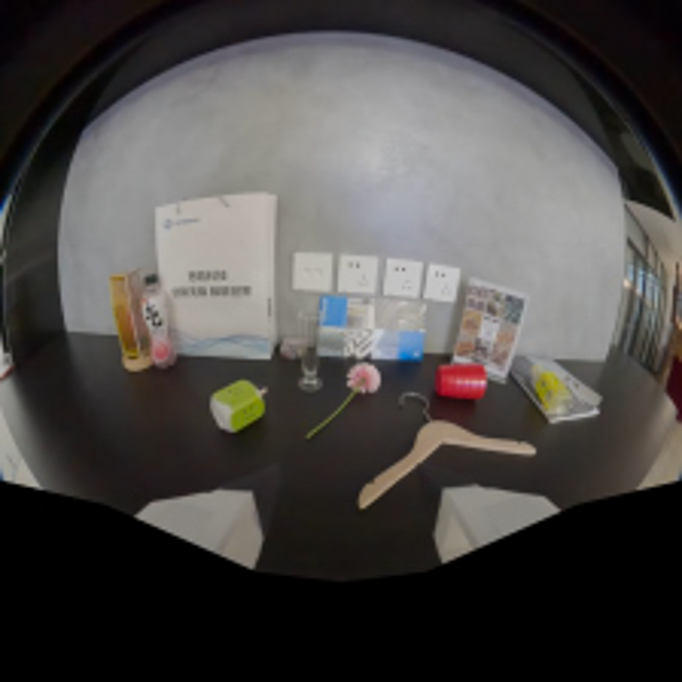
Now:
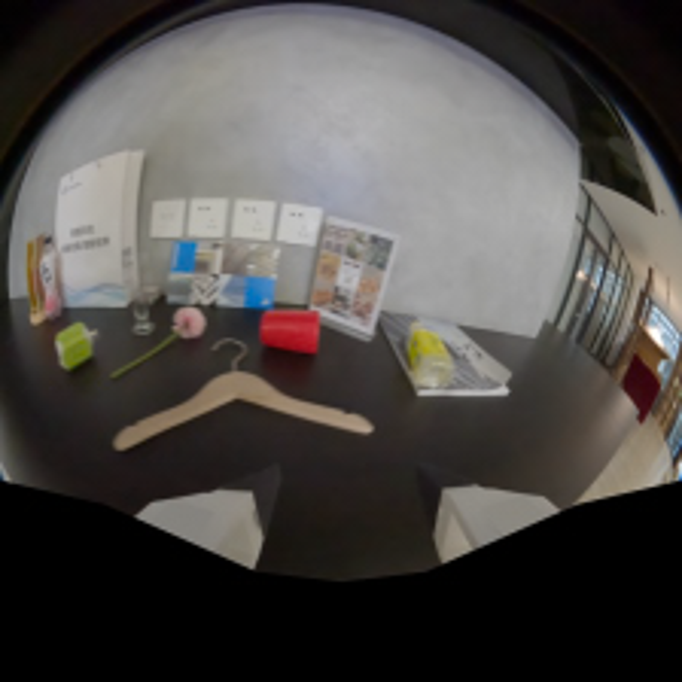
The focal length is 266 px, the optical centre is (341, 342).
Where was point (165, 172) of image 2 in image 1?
[305, 222]
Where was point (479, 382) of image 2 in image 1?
[580, 406]
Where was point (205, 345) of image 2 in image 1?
[387, 398]
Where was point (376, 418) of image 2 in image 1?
[535, 443]
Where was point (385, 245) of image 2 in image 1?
[518, 303]
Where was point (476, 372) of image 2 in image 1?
[577, 399]
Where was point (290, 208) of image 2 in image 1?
[435, 269]
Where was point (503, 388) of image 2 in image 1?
[595, 409]
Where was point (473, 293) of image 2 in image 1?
[563, 330]
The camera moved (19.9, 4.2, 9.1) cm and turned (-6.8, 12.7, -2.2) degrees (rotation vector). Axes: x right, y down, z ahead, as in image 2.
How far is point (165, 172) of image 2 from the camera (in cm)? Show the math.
In image 1: (305, 222)
Lens distortion: too large to triangulate
Depth by eye ~ 38.1 cm
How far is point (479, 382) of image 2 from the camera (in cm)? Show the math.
In image 1: (580, 406)
Lens distortion: too large to triangulate
Depth by eye ~ 46.5 cm
